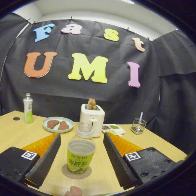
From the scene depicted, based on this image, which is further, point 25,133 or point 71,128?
point 71,128

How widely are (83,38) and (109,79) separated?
575mm

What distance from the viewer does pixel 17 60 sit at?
491mm

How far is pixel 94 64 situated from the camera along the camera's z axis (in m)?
0.736

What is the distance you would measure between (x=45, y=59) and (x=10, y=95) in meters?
0.531

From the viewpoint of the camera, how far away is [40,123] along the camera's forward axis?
1.492ft

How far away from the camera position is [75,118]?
2.283 feet

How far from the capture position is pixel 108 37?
2.523 feet

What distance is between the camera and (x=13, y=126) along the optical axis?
29.3 centimetres

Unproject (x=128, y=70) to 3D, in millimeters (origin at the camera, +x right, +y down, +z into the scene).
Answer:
(318, -310, 803)

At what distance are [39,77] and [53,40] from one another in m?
0.500

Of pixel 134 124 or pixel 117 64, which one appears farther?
pixel 117 64

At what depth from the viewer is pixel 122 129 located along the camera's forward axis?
1.764 feet

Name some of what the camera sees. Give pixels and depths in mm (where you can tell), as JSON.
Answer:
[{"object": "white toaster", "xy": [92, 118], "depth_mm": 407}, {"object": "round brown coaster", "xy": [68, 174]}, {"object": "mesh holder", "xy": [138, 125]}, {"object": "pale plate", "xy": [57, 124], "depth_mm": 491}, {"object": "small snack tray", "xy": [113, 128], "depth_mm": 558}, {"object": "clear juice bottle", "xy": [80, 152]}]

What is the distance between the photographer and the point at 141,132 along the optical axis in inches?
19.88

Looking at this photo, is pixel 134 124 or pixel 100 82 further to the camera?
pixel 100 82

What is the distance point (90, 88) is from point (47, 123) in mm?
458

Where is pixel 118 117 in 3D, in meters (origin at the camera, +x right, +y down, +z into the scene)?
(0.198, 0.204, 0.795)
